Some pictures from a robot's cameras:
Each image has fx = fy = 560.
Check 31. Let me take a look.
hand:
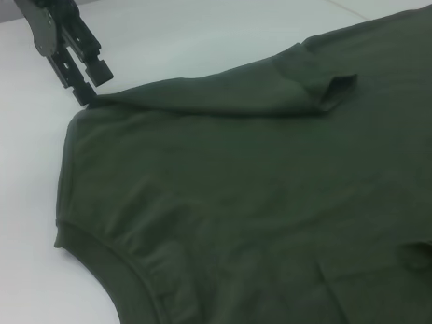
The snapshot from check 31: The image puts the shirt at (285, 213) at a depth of 410 mm.
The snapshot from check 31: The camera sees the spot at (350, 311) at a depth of 333 mm.
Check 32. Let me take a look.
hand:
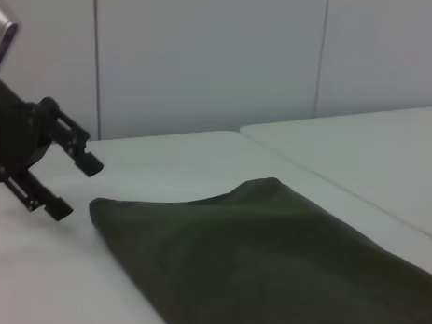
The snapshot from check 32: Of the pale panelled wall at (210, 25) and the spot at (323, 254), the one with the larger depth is the pale panelled wall at (210, 25).
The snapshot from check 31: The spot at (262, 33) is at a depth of 689 mm.
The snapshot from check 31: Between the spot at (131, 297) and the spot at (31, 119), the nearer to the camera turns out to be the spot at (131, 297).
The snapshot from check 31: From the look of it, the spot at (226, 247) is 388 mm from the camera.
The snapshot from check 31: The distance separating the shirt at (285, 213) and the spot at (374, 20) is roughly 365 mm.
